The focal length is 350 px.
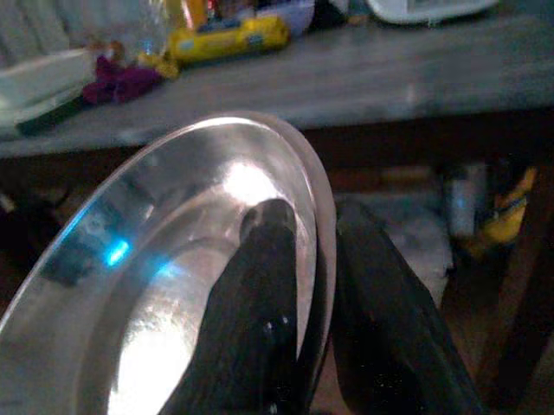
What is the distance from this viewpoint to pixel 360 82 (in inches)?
16.92

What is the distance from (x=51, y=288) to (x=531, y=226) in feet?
1.768

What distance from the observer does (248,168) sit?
0.149m

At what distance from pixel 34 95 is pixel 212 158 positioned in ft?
1.877

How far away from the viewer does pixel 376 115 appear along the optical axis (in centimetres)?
34.3

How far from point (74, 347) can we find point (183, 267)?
0.205ft

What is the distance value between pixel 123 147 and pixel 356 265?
1.348 feet

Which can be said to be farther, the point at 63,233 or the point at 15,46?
the point at 15,46

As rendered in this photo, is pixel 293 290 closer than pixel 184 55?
Yes

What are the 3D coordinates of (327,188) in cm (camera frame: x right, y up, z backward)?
(1.3, 0.4, -9.3)

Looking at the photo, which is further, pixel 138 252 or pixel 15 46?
pixel 15 46

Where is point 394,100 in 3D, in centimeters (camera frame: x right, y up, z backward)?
(12.1, 10.8, -36.2)

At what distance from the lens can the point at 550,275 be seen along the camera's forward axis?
451 millimetres

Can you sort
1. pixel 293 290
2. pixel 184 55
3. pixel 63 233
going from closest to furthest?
pixel 293 290
pixel 63 233
pixel 184 55

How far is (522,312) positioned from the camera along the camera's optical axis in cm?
51.0

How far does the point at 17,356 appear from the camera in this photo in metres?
0.151

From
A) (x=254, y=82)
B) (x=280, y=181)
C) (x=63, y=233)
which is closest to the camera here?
(x=280, y=181)

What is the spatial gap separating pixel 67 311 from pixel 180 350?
69 mm

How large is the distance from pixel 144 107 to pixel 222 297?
489mm

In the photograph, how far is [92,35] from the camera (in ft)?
3.265

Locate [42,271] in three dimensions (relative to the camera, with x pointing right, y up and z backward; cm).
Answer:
(-11.6, -3.3, -17.0)

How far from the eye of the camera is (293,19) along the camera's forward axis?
28.85 inches

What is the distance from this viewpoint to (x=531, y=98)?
1.038 ft
